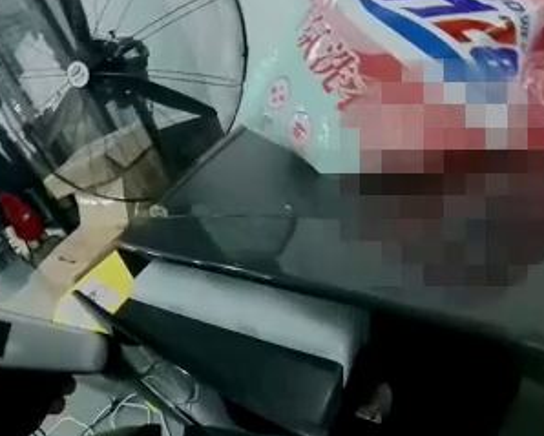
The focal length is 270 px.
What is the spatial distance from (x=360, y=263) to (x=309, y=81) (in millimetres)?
124

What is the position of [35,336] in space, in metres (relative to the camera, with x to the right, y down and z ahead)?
(-0.114, 0.054, 0.093)

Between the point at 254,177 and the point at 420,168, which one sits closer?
the point at 420,168

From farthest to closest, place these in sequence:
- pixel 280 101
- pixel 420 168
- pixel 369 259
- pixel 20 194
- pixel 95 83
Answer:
1. pixel 20 194
2. pixel 95 83
3. pixel 280 101
4. pixel 420 168
5. pixel 369 259

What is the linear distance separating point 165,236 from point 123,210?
108.4cm

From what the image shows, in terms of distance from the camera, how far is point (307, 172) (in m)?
0.213

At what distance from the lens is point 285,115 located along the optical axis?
8.00 inches

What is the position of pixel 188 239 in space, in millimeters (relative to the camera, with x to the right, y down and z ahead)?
(-54, 13, 177)

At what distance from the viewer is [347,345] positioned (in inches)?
5.25

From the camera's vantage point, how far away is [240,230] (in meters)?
0.170

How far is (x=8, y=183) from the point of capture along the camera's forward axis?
195.5 centimetres

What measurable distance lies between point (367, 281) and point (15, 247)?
132.42 inches

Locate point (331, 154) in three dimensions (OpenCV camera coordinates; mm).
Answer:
(37, -40, 185)

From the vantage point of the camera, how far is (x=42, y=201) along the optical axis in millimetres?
2330

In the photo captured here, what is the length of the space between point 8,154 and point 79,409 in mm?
2630

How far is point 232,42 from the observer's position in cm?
58.3

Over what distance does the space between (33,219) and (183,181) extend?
113.44 inches

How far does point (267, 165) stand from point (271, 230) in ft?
0.324

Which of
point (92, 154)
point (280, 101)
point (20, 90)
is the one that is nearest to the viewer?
point (280, 101)

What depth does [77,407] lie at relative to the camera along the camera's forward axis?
2.703 feet

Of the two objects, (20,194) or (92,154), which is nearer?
(92,154)

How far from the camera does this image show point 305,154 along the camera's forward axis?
0.670 ft
